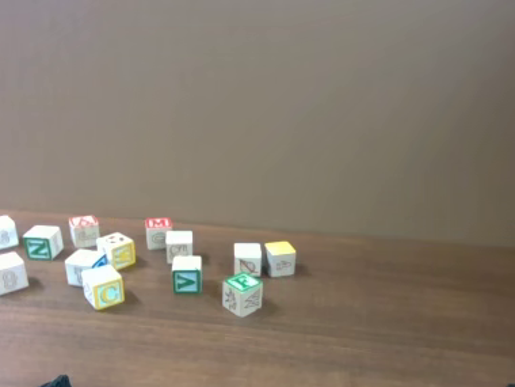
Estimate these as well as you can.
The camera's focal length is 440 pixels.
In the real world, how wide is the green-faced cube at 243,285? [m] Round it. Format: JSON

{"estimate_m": 0.04}

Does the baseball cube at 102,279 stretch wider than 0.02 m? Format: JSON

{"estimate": true}

